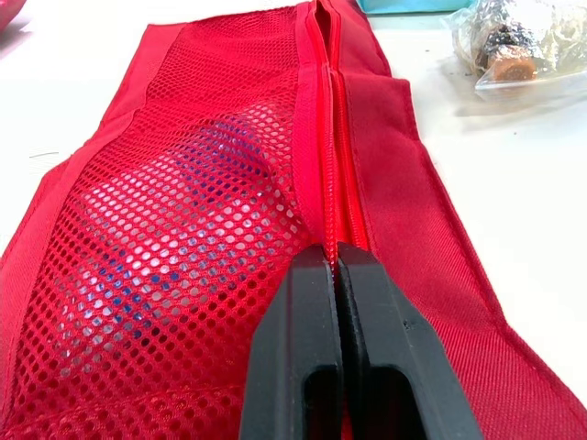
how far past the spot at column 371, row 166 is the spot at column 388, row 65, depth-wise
5.9 cm.
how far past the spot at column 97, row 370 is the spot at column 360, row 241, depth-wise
2.1 cm.
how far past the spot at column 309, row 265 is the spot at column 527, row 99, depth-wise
8.7 cm.
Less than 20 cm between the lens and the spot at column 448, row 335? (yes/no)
Yes.
